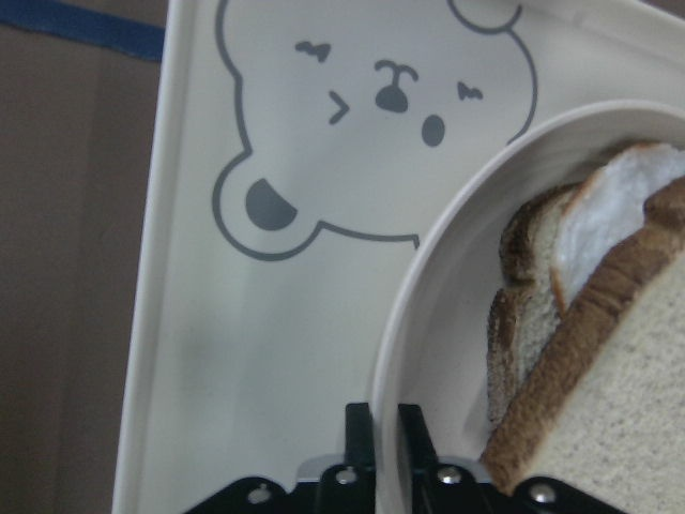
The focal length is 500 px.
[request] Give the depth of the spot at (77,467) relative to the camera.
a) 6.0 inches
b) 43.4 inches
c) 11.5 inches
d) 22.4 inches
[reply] a) 6.0 inches
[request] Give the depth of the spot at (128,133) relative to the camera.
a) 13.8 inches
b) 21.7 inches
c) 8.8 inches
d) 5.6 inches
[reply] d) 5.6 inches
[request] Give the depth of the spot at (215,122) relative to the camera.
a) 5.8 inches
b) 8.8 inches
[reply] a) 5.8 inches
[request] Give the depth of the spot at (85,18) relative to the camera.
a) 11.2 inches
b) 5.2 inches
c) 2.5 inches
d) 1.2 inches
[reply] b) 5.2 inches
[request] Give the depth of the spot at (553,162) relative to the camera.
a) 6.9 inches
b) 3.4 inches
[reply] a) 6.9 inches
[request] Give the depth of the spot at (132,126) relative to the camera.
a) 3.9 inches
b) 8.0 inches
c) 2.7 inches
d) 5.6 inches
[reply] d) 5.6 inches
